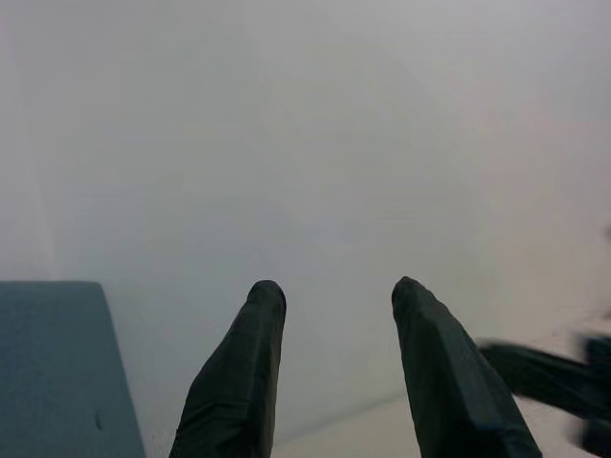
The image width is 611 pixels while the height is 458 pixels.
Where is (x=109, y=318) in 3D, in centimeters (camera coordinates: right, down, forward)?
(-38.7, 17.8, 77.8)

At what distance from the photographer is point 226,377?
0.220 feet

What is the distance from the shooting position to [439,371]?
70 mm

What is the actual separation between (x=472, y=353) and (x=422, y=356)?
0.036 ft

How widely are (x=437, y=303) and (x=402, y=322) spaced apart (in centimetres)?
1.2

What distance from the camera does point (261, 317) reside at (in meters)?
0.081

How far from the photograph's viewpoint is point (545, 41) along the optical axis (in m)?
0.858

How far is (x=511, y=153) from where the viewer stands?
91.1cm

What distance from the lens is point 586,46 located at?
0.892 m

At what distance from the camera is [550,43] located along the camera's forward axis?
864 mm

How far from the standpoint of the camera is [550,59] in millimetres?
874

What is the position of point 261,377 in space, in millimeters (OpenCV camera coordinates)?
(-8, 25, 67)

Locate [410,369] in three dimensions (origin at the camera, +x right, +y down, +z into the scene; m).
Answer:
(0.023, 0.031, 0.086)

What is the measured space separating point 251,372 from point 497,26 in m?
0.971

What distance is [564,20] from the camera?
0.862 m
